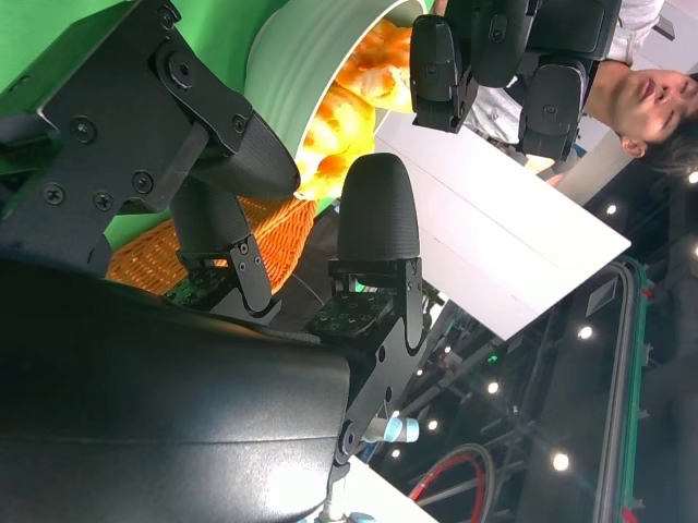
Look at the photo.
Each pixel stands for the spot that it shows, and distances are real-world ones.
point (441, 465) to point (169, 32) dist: 5.60 m.
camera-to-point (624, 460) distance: 2.80 m.
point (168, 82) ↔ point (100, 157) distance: 0.02 m.
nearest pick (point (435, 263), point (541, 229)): Point (541, 229).
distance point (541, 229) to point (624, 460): 1.71 m.
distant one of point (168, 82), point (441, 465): Point (441, 465).
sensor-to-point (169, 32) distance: 0.07 m.
